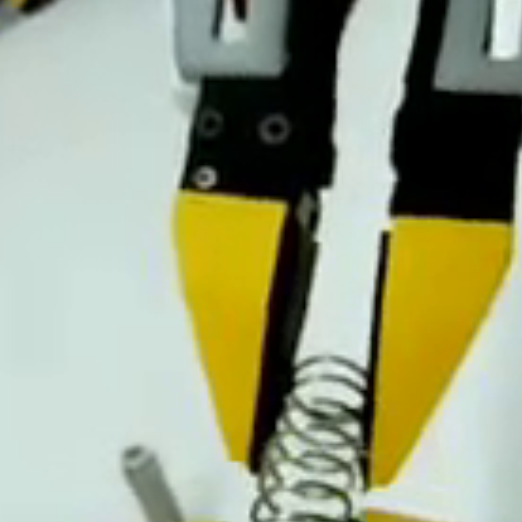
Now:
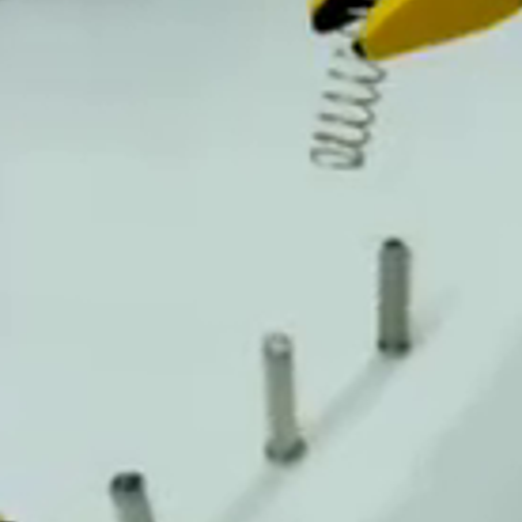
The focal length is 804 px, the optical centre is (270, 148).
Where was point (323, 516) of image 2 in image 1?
out of view
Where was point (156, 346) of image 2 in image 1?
out of view
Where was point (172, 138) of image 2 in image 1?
out of view
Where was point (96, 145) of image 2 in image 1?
out of view
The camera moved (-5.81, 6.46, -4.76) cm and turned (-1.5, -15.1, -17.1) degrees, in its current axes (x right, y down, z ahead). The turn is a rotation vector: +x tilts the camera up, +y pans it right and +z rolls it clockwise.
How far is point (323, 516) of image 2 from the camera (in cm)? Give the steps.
In image 1: out of view, so can't triangulate
Estimated depth ≈ 28.1 cm
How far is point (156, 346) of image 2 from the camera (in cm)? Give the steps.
In image 1: out of view, so can't triangulate
Estimated depth ≈ 38.8 cm
